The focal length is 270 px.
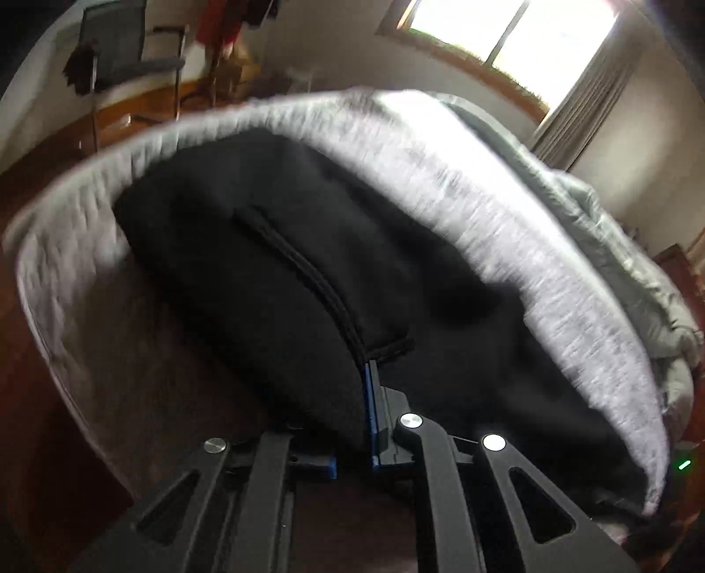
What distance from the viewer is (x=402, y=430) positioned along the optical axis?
0.07 meters

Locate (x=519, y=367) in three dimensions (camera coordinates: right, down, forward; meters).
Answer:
(0.139, 0.055, 0.188)

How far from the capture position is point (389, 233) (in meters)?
0.18

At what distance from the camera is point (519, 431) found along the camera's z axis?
15.5cm

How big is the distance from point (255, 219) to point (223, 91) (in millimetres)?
2087

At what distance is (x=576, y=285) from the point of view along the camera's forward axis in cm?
46.5

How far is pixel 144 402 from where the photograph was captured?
0.317 feet

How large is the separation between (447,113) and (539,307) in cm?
115.1

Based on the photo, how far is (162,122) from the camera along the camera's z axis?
961 millimetres

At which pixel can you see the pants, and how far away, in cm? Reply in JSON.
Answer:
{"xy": [281, 273], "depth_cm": 11.0}

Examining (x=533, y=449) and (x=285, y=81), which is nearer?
(x=533, y=449)

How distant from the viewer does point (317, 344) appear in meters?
0.10

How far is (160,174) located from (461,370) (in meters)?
0.22

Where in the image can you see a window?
[528, 35]

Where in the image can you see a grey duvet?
(617, 247)

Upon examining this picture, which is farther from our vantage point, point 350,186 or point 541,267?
point 541,267

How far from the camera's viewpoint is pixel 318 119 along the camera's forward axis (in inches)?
14.98

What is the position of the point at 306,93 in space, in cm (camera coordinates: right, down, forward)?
(-31.6, -146.4, 149.9)

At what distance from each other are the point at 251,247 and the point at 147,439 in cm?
10.5

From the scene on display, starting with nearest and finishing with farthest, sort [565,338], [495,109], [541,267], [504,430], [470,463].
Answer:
1. [470,463]
2. [504,430]
3. [565,338]
4. [541,267]
5. [495,109]
